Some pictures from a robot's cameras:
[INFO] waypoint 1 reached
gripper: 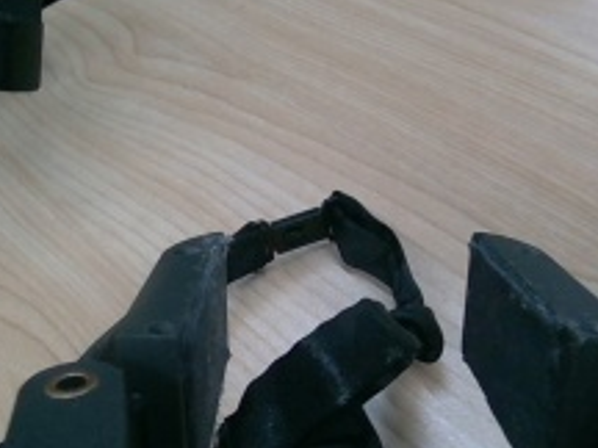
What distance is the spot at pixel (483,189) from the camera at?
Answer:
7 inches
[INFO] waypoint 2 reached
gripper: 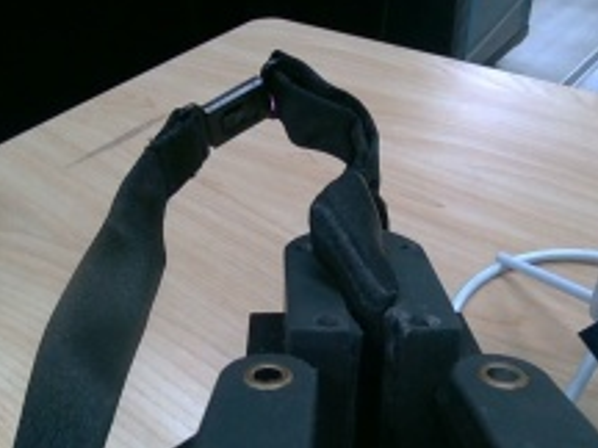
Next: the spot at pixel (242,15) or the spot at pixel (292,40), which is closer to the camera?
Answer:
The spot at pixel (292,40)
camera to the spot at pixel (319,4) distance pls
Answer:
53 inches
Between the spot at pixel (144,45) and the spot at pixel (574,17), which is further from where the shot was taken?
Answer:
The spot at pixel (574,17)
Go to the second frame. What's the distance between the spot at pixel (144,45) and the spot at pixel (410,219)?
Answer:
39 inches
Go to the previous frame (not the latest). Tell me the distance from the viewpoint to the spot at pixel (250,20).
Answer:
11 inches
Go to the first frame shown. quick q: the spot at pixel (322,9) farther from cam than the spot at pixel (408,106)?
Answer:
Yes
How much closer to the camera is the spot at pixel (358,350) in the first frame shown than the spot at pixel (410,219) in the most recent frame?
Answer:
9 inches
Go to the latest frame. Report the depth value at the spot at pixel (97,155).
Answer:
17 inches
